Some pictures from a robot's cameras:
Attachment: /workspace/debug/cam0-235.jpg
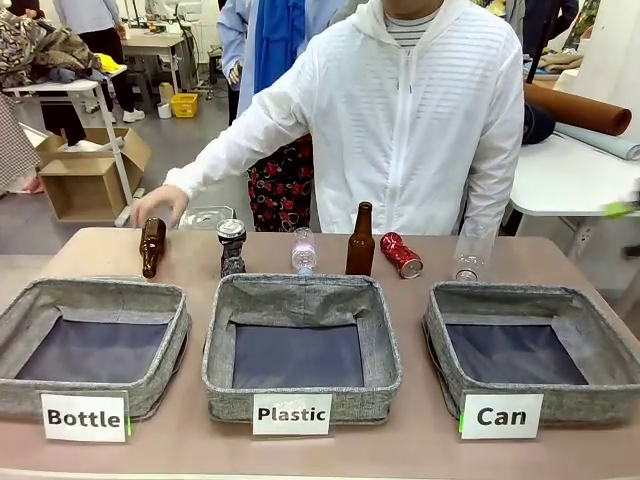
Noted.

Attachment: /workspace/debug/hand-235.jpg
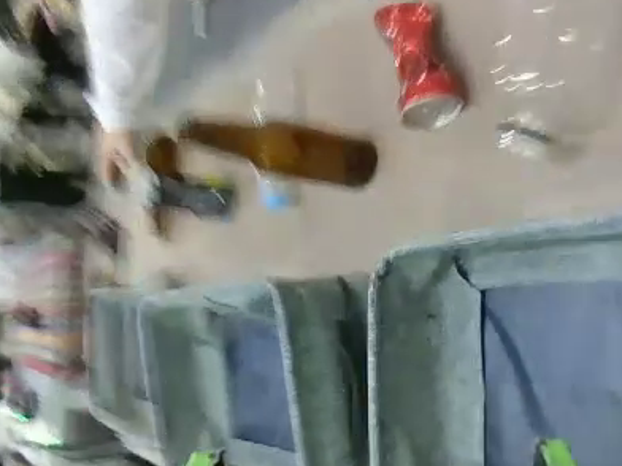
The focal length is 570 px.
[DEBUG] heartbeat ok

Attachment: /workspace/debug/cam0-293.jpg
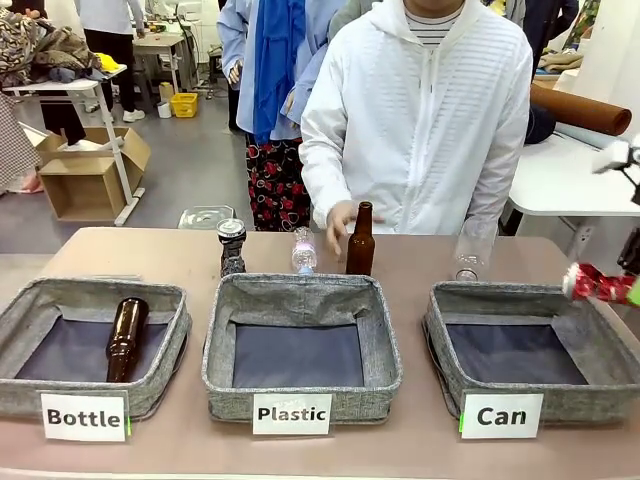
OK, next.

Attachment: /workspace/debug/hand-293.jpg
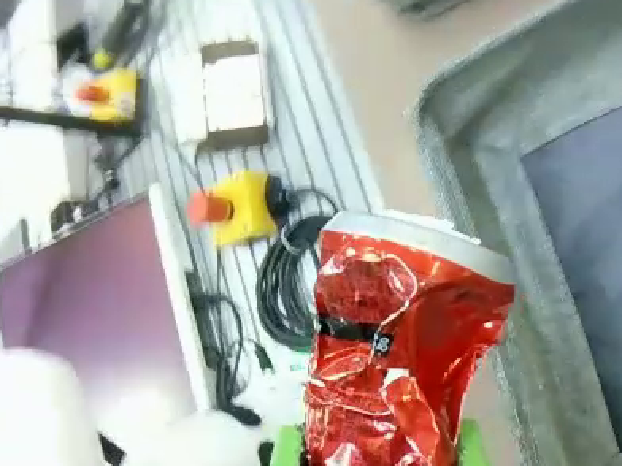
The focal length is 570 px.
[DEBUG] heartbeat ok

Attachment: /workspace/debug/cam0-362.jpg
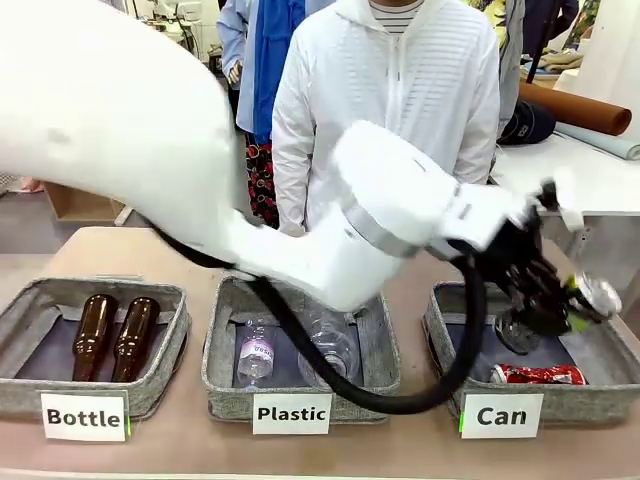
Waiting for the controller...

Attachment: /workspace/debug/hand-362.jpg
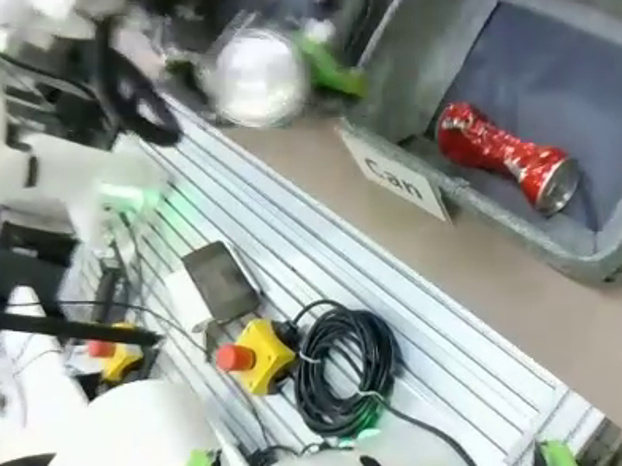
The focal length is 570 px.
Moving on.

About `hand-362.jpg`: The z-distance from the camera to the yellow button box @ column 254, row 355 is 0.747 m.
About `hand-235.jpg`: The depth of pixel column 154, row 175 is 0.706 m.
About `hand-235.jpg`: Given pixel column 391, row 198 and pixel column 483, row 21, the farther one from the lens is pixel column 391, row 198.
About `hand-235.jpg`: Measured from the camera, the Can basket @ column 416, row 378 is 0.424 m away.
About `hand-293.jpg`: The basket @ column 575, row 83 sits 0.325 m from the camera.
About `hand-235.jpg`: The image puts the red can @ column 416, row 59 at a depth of 0.463 m.
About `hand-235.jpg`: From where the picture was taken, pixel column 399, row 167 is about 0.524 m away.
